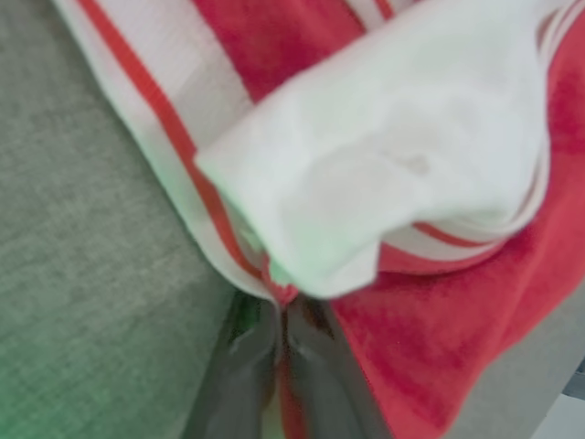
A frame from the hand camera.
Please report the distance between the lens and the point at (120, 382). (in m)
0.084 m
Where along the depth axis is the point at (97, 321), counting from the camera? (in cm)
8.0 cm
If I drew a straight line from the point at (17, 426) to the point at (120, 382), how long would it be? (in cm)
1.7 cm
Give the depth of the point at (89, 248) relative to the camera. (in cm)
7.7 cm
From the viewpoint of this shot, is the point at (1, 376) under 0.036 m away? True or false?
False
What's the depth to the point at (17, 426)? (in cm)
7.6 cm
